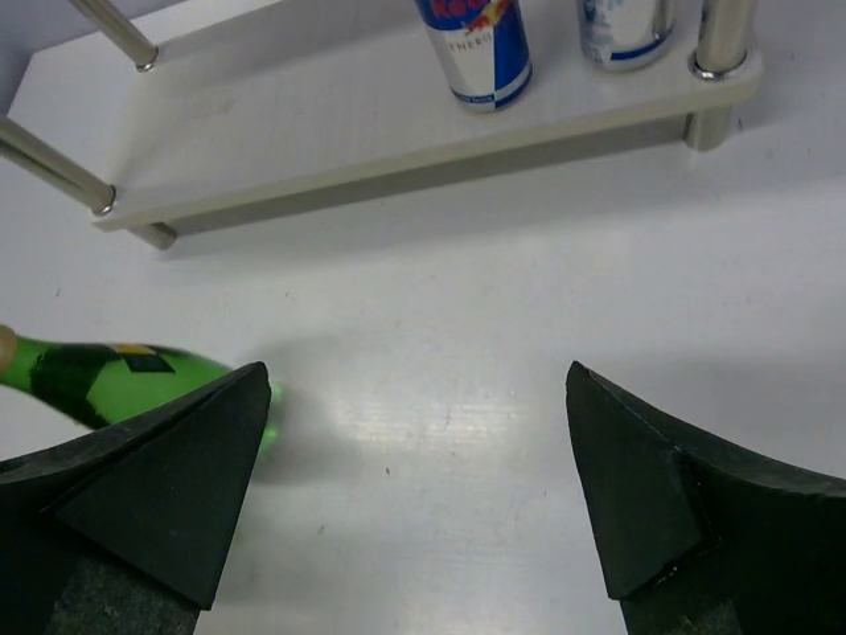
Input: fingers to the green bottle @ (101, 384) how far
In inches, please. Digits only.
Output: 8.2
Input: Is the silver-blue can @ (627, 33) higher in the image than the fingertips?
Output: yes
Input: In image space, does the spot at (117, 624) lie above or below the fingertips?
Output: below
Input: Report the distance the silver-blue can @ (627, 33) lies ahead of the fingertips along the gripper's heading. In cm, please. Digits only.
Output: 21.7
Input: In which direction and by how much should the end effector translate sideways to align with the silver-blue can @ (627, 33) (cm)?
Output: 10.9 right
